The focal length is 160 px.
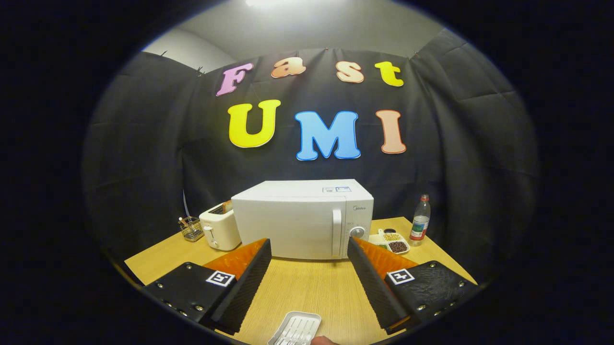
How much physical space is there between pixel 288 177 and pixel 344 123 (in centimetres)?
45.0

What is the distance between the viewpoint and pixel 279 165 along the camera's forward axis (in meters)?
0.810

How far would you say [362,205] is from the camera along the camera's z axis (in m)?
0.364

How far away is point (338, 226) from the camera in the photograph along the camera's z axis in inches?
14.53

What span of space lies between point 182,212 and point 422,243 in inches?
52.98

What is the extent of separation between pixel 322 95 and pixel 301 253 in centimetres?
86.9

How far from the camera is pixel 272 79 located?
2.522 ft

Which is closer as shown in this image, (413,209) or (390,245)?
(390,245)

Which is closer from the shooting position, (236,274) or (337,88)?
(236,274)

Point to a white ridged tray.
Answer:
(295, 328)

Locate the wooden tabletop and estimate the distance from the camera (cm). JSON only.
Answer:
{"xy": [312, 287], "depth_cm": 31.2}

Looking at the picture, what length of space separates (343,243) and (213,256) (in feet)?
1.492

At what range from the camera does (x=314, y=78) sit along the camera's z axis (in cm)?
75.3

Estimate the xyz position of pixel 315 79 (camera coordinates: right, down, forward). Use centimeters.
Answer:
(2.5, -67.3, 75.4)

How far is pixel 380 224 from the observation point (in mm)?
638

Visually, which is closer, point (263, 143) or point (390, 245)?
point (390, 245)

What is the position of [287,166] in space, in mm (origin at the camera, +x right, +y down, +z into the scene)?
(-126, -77, 812)

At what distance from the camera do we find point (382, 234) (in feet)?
1.765

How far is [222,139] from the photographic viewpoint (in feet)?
2.582
